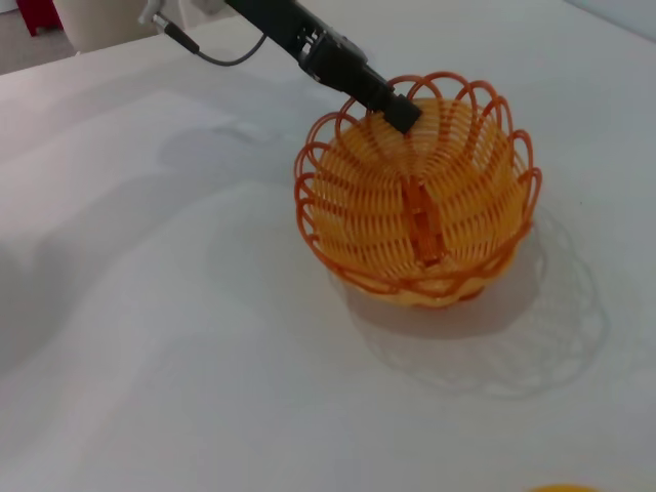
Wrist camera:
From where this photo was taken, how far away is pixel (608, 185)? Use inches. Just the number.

15.8

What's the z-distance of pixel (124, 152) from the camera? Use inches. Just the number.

20.2

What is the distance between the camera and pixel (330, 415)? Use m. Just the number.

0.294

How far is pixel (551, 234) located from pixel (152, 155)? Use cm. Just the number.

31.5

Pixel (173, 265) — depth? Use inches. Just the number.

15.5

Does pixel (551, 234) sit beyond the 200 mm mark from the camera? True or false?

True

